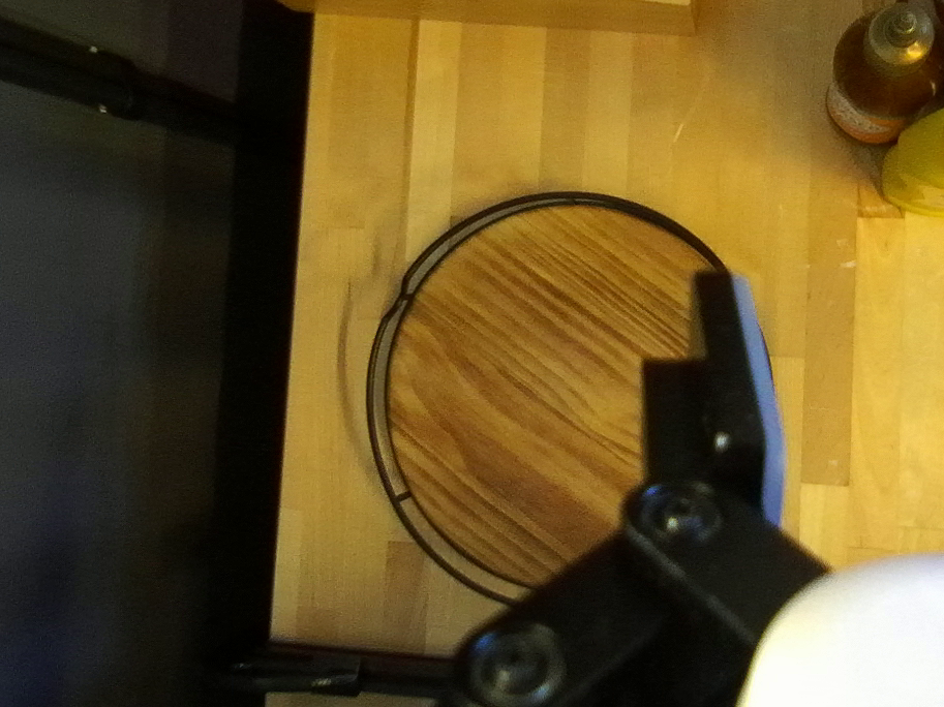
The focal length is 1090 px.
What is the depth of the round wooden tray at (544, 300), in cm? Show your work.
Physical size ~ 24.0 cm
Edges: (444, 566), (592, 195)
Size in pixels = sqrt((592 - 444)**2 + (566 - 195)**2) = 399 px
Distance = focal length * physical size / size in pixels = 1090 * 24.0 / 399 = 65.6 cm
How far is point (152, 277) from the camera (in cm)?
80.9
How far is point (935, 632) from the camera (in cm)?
7.5
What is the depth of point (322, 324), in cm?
70.0
